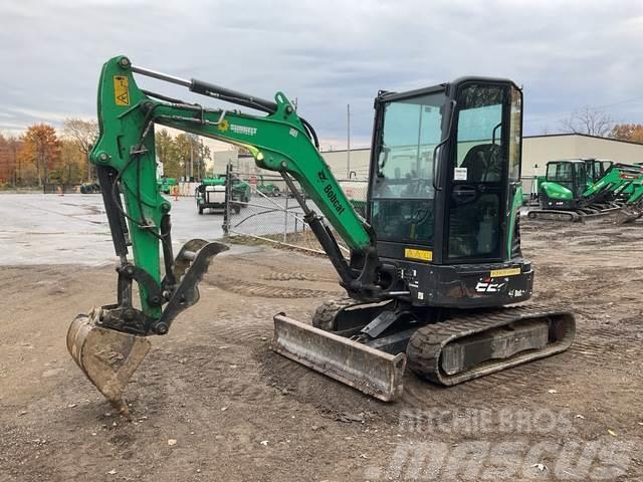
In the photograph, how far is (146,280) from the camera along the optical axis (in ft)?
13.9

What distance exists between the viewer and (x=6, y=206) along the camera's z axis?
114 ft

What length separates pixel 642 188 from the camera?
1062 inches

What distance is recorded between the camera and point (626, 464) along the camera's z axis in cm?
380

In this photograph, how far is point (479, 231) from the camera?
5.54 meters

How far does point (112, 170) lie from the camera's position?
13.5 feet

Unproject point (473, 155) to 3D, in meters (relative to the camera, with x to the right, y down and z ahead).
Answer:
(1.47, -0.83, 5.35)

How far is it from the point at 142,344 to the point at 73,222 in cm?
2030

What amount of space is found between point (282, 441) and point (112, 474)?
1.18m

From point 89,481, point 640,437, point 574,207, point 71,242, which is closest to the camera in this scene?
point 89,481

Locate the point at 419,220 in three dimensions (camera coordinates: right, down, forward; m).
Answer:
(0.97, -0.20, 5.49)

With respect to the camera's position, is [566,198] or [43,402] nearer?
[43,402]

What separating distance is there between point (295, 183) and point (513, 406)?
2.82 meters

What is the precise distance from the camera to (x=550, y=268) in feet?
40.9

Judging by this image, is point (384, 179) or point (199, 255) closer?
point (199, 255)

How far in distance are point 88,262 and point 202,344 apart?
7.03m

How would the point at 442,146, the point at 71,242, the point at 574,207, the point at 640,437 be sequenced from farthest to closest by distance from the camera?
the point at 574,207 → the point at 71,242 → the point at 442,146 → the point at 640,437

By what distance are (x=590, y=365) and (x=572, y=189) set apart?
903 inches

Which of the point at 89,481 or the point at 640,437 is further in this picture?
the point at 640,437

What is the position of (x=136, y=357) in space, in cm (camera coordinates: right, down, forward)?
(-140, 88, 418)

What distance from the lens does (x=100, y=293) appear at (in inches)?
367

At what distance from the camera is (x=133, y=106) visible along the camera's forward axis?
406 cm

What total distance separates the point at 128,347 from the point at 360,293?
2314mm
